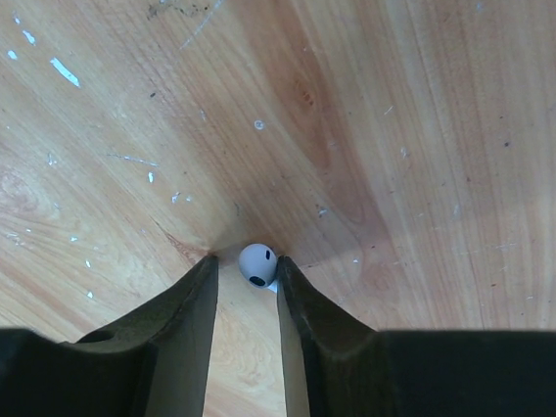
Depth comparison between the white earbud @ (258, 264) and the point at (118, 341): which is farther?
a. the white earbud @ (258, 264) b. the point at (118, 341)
a
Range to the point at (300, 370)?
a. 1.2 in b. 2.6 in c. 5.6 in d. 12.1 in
b
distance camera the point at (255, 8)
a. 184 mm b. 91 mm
b
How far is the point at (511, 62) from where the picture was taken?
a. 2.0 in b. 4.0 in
b
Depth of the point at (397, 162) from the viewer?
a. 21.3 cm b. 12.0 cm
b
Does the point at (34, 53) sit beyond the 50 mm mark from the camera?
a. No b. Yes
b
